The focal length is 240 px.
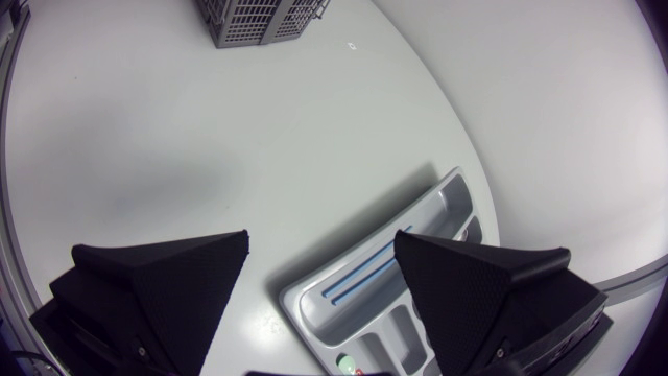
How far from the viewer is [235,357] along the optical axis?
0.176m

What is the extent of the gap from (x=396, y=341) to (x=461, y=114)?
587 mm

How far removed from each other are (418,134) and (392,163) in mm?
114

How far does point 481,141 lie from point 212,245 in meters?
0.702

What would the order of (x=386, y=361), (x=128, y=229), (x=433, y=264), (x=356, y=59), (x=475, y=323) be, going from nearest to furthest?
(x=475, y=323) < (x=433, y=264) < (x=128, y=229) < (x=386, y=361) < (x=356, y=59)

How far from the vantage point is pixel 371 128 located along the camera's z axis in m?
0.362

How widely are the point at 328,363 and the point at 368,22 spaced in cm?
65.4

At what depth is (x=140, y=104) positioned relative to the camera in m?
0.198

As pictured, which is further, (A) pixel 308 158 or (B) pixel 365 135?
(B) pixel 365 135

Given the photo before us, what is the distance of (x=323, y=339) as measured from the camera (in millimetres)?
205

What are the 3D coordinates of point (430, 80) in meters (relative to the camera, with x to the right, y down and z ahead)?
(0.280, -0.251, 0.548)

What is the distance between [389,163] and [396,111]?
11.7cm

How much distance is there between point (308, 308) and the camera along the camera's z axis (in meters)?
0.231

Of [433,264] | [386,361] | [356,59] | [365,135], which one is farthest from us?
[356,59]

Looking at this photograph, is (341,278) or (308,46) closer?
(341,278)

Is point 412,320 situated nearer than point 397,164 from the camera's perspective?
Yes

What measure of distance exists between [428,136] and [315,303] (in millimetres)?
379

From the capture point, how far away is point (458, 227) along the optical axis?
33.2 cm

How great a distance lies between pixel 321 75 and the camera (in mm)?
345

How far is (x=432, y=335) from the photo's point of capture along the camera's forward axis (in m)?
0.072

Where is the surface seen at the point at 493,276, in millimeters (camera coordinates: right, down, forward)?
(44, 26, 47)

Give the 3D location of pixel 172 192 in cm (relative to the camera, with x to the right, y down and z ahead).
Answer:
(-14.9, 1.6, 19.9)

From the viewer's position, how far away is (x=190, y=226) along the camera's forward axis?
20.0 cm
